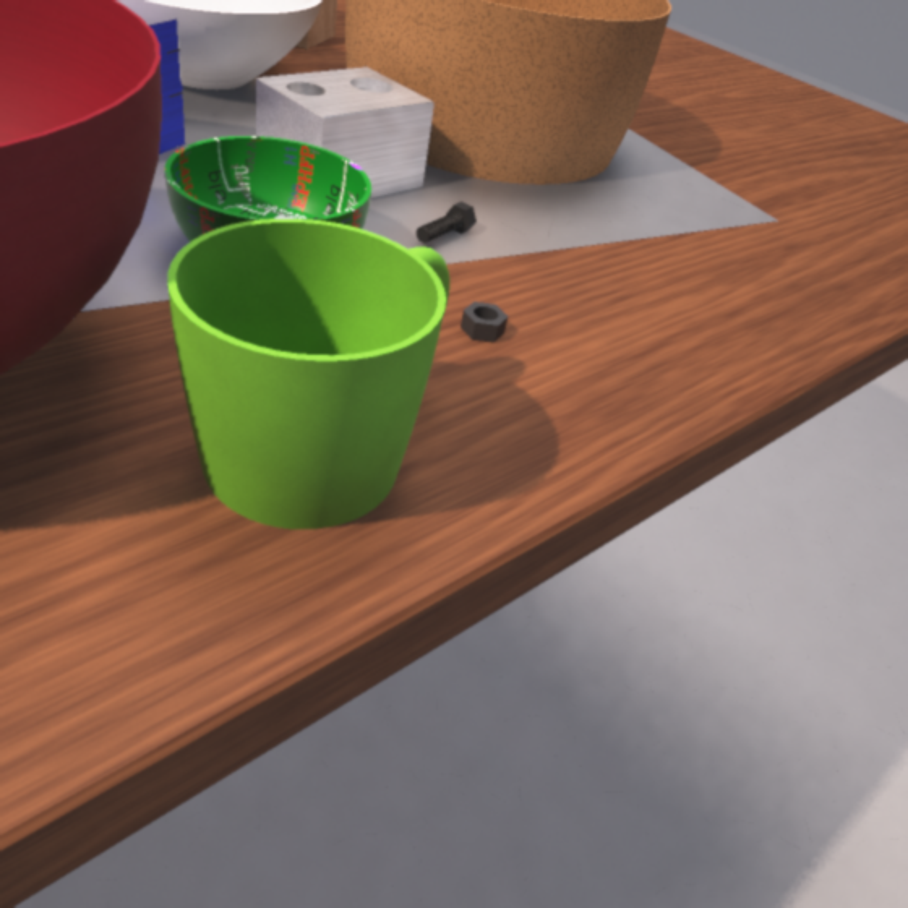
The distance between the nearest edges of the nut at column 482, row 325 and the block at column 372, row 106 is 4.3 in.
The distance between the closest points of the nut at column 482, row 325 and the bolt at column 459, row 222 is 2.3 in.
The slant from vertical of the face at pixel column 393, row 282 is 3°.
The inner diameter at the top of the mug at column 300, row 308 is 2.7 in.
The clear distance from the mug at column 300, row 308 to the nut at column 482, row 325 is 1.6 in.
